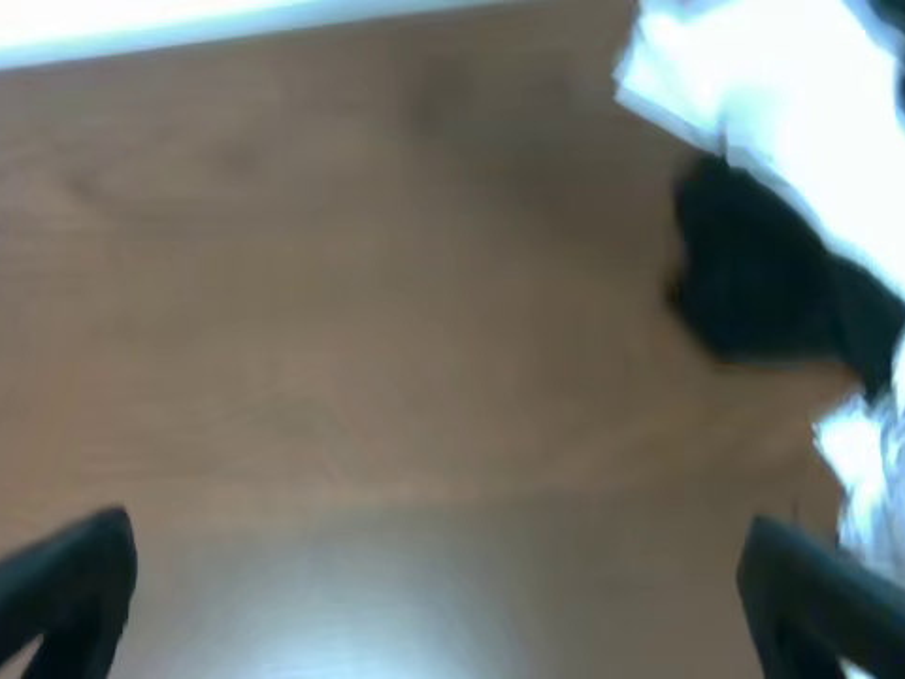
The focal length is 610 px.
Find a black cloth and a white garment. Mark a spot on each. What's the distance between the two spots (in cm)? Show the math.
Black cloth: pixel (775, 302), depth ≈ 37.4 cm
White garment: pixel (764, 76), depth ≈ 37.8 cm
Gap in the image plane ≈ 14.1 cm
Depth gap = 37.8 - 37.4 = 0.4 cm
Total distance = √(gap in the image plane² + depth gap²) = √(14.1² + 0.4²) = 14.1 cm
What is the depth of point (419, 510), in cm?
37.3
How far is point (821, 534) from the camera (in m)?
0.36
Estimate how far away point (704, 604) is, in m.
0.36
